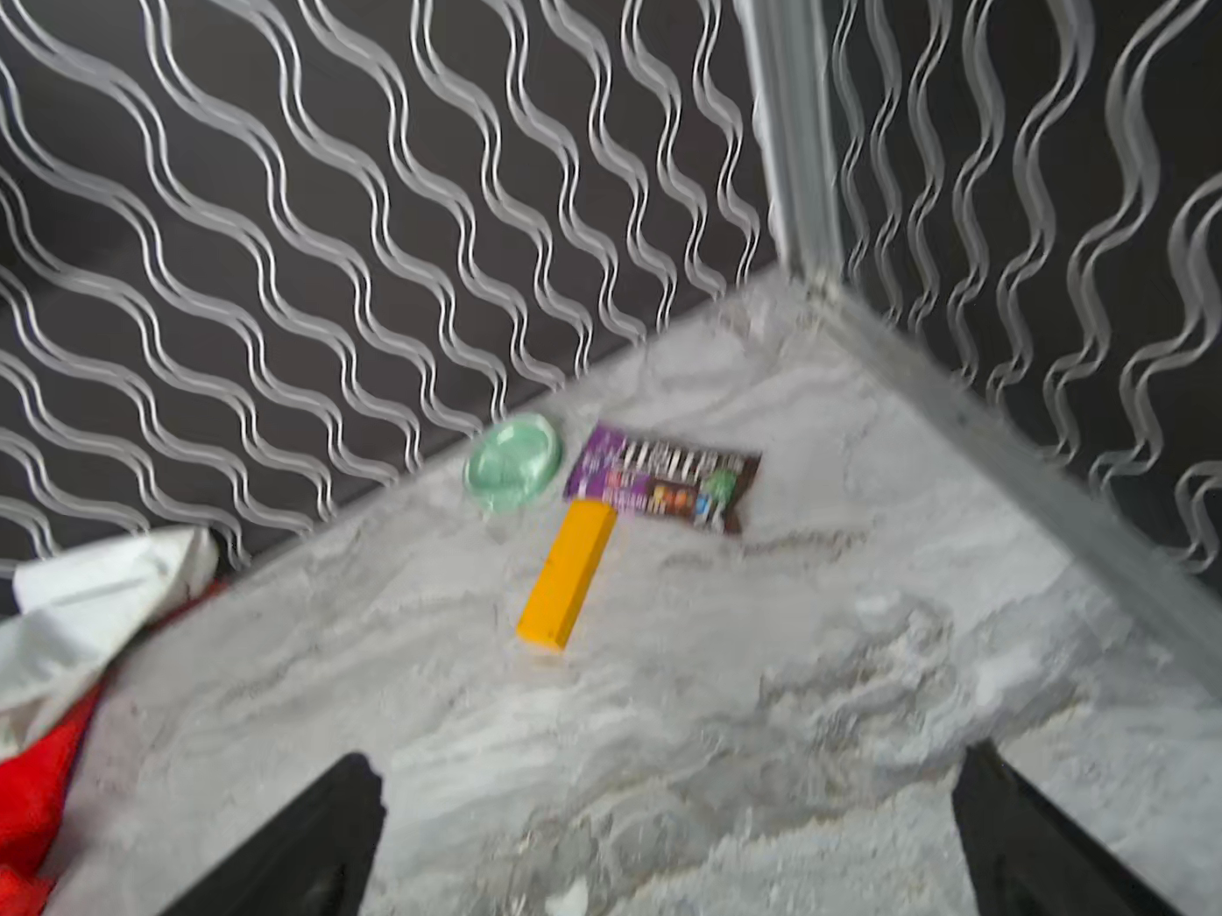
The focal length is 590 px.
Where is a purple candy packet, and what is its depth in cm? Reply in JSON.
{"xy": [642, 475], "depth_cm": 38.9}
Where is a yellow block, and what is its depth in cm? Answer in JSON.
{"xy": [561, 588], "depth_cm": 35.9}
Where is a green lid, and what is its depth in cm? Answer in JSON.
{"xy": [519, 449], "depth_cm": 43.6}
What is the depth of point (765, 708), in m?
0.299
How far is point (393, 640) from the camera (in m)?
0.390
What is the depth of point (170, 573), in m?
0.432
